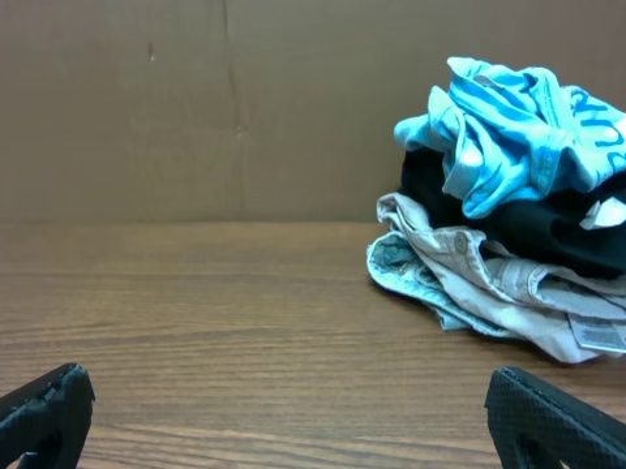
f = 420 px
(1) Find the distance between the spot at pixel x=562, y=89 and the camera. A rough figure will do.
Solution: 38 cm.
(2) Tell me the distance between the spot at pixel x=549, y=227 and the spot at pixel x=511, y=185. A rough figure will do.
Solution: 4 cm.
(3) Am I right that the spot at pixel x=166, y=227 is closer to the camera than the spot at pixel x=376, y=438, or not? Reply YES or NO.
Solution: NO.
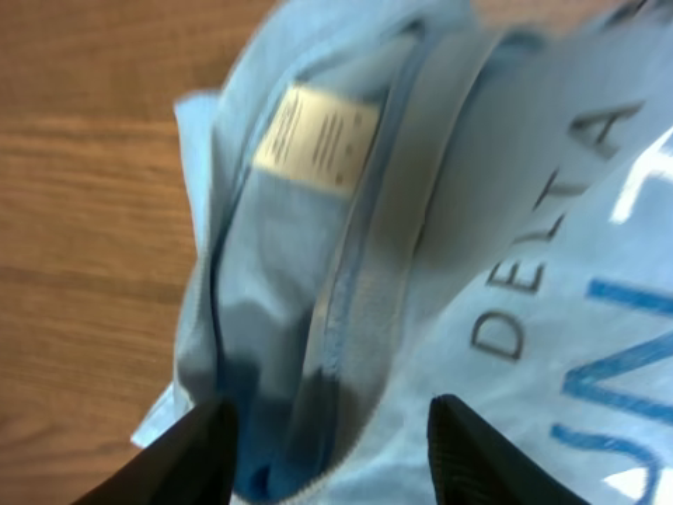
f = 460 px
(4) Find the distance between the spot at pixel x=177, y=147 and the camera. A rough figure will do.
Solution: 19 cm.
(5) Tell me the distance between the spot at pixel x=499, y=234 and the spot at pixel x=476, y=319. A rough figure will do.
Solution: 3 cm.
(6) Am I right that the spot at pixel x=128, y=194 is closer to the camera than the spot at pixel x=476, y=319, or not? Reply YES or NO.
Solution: NO.
